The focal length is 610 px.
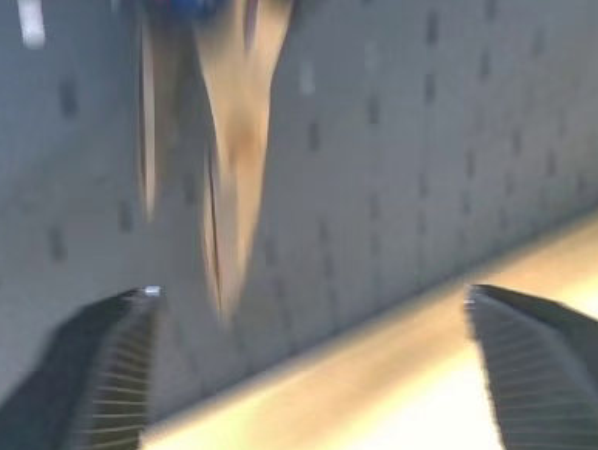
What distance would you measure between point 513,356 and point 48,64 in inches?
4.72

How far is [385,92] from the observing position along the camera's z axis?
0.203 m

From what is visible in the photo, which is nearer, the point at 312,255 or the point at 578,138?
the point at 312,255

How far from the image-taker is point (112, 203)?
0.557ft

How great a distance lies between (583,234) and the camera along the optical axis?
12.16 inches

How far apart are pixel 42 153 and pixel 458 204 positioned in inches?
6.68

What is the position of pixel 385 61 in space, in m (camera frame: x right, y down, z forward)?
(0.027, -0.052, 0.196)

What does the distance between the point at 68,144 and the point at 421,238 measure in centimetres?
15.6

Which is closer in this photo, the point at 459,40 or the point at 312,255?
the point at 459,40

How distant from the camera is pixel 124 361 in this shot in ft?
0.258

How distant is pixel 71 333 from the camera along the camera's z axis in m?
0.080

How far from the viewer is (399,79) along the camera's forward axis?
203 millimetres

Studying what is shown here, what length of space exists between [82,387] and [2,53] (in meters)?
0.100

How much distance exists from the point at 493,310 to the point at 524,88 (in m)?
0.162

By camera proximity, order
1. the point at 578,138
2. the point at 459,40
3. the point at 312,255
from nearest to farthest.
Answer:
the point at 459,40 → the point at 312,255 → the point at 578,138

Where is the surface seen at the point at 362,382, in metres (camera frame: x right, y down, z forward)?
(0.027, 0.068, 0.259)

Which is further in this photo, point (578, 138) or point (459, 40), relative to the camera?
point (578, 138)

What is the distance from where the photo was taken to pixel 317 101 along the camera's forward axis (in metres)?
0.189

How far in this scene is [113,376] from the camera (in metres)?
0.074

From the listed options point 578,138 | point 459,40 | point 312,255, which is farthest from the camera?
point 578,138

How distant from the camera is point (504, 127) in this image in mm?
245

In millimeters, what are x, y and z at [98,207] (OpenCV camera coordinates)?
(-57, -5, 169)

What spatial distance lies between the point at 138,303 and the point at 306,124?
11.3 centimetres
